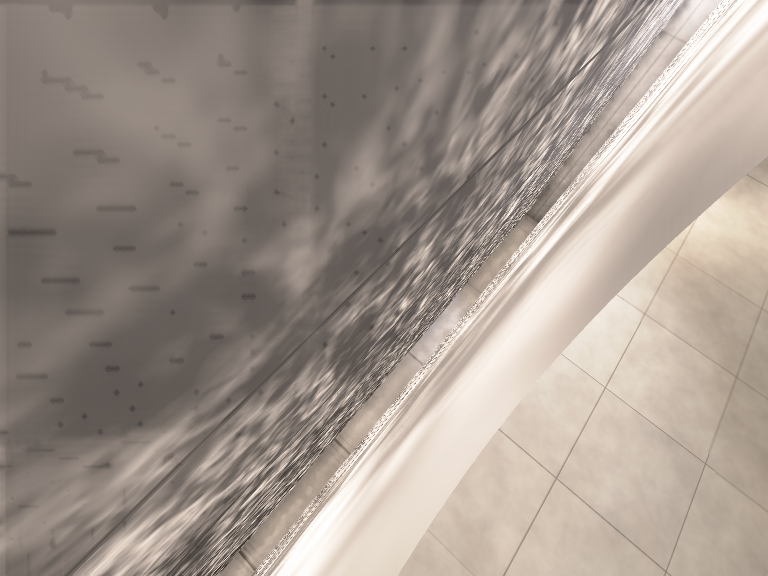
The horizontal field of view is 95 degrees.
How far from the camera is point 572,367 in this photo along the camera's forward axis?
1.523 m

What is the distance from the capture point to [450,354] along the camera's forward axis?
112 millimetres

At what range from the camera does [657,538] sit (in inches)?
50.22

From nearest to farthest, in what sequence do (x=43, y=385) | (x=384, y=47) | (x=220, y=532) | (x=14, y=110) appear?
1. (x=14, y=110)
2. (x=43, y=385)
3. (x=384, y=47)
4. (x=220, y=532)

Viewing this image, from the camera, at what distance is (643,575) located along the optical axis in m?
1.224

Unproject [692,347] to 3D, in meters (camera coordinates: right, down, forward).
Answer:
(1.422, 0.274, 1.612)

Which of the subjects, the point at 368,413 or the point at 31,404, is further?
the point at 368,413

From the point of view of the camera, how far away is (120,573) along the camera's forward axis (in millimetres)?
266

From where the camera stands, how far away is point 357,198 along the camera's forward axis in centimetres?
17.4

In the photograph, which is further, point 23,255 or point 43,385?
point 43,385

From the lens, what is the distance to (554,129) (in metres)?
0.583

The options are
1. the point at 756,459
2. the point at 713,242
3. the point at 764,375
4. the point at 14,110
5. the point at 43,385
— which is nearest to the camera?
the point at 14,110

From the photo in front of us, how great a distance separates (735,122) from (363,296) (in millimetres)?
288

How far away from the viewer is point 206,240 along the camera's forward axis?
0.110 m

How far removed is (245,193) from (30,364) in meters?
0.071

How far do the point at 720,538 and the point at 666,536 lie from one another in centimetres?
21.0

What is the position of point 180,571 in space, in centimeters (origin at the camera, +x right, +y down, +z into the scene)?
(-28.1, 39.1, 48.2)

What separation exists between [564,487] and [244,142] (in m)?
1.627

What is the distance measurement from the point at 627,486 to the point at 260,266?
1.730m

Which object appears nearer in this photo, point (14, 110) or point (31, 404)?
point (14, 110)

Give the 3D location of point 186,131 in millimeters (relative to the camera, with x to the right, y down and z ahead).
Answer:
(-46, -36, 82)

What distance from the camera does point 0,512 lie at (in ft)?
0.379
